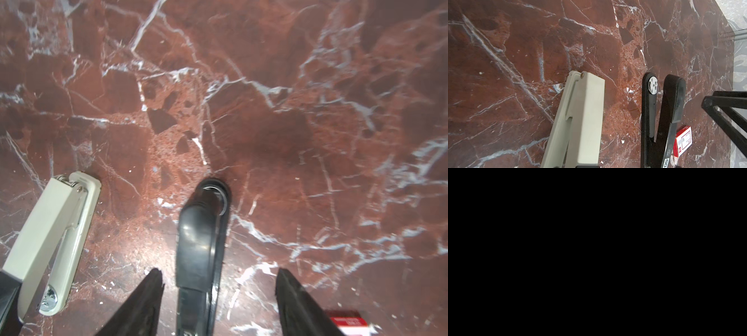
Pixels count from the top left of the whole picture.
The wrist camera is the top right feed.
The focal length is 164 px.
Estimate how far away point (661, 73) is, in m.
0.318
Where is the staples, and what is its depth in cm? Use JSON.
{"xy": [684, 143], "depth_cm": 35.6}
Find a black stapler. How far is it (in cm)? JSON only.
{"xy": [650, 130], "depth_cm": 27.6}
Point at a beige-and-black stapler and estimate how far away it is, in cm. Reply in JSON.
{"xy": [584, 114], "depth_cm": 15.0}
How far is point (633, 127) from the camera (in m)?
0.259
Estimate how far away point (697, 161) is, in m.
0.429
